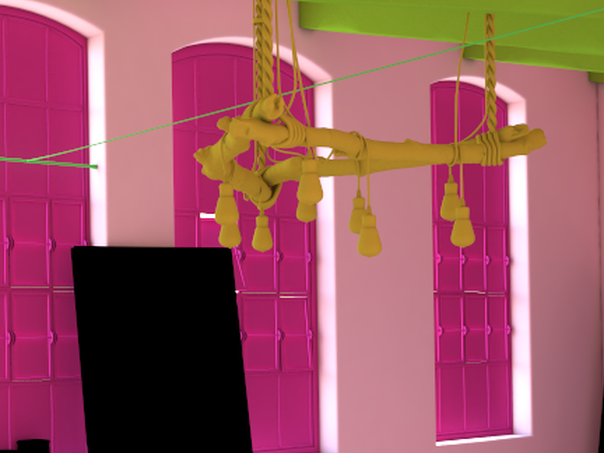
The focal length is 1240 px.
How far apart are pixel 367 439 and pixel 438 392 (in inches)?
45.0

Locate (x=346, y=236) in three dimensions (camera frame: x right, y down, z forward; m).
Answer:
(0.32, 0.08, 9.42)

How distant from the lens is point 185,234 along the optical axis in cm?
864

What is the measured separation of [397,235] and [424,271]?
16.0 inches

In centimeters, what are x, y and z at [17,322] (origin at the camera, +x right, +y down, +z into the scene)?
(-179, 60, 766)

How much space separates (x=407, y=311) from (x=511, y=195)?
185cm

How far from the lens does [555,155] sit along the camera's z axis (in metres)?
11.3

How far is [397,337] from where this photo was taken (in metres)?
9.73

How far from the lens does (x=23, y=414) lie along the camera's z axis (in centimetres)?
764

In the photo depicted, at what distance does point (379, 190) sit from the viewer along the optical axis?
9698 mm

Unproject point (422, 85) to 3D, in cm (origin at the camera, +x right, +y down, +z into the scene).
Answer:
(94, -111, 1013)

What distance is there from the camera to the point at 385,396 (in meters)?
9.59

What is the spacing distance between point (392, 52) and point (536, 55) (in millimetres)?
1104

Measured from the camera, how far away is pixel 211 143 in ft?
29.1

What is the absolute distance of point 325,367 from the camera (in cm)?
934

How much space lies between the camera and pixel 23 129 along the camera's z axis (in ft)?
25.6

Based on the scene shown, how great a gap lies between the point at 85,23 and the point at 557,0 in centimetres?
371
